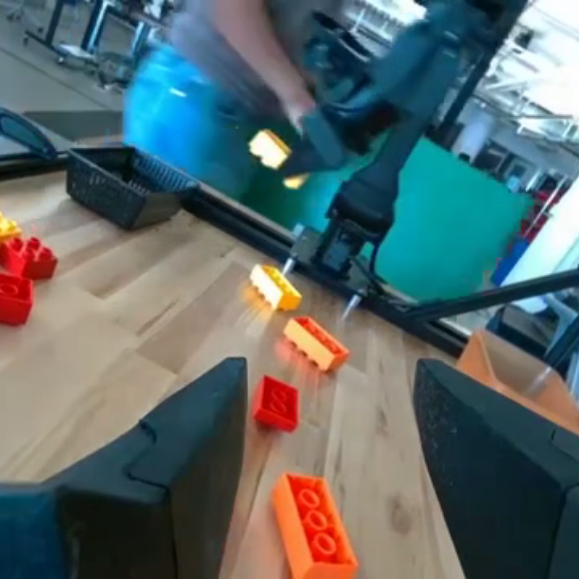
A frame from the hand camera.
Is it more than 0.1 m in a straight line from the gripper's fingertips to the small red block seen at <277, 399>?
Yes.
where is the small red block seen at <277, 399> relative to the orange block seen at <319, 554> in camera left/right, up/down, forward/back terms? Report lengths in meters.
0.027 m to the left, then 0.064 m up, then 0.119 m forward.
